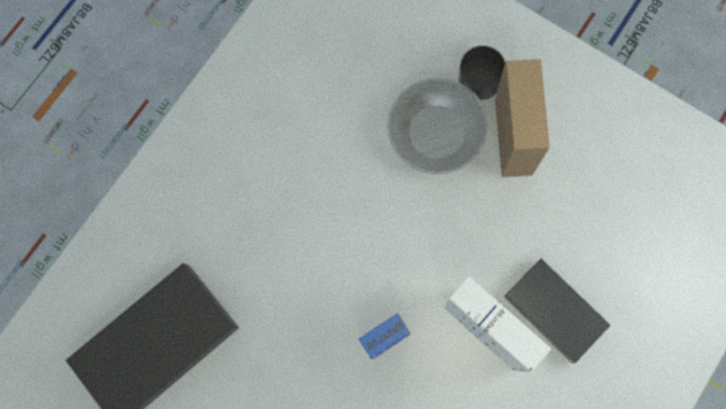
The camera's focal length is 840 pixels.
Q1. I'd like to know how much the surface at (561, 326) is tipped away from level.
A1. 0°.

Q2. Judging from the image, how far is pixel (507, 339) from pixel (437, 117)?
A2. 325 millimetres.

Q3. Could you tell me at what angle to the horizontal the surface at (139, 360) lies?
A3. 0°.

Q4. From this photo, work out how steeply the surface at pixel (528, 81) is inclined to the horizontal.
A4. 0°.

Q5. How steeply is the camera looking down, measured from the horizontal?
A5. 79°.

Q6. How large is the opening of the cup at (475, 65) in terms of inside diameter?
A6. 54 millimetres.

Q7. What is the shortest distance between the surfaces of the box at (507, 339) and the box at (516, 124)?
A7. 145 millimetres.

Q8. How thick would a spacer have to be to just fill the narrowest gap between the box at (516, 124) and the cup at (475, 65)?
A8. 4 millimetres.

